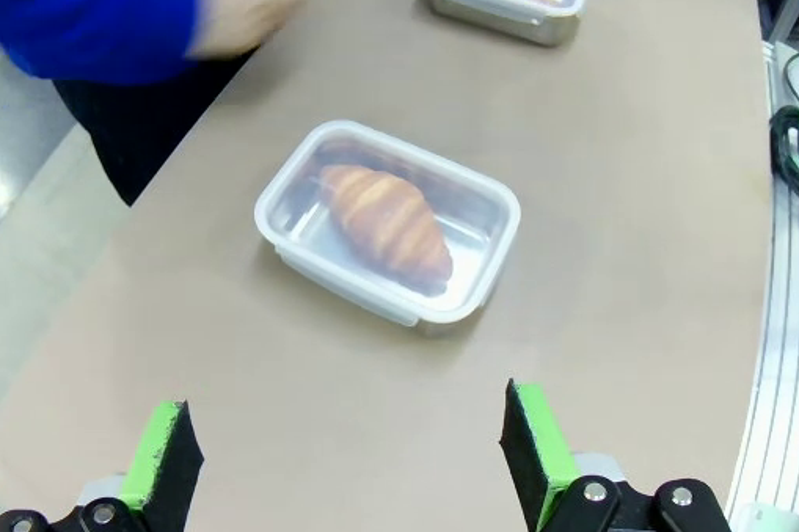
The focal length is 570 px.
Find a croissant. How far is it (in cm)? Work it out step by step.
Location: (388, 218)
Edges: (322, 190), (451, 258)
Size in the image = sqrt((451 - 322)**2 + (258 - 190)**2) = 146 px
True size ~ 12.9 cm
Depth = focal length * true size / size in the image = 570 * 12.9 / 146 = 50.4 cm
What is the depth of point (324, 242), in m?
0.494
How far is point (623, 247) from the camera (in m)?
0.473
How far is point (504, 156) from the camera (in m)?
0.530
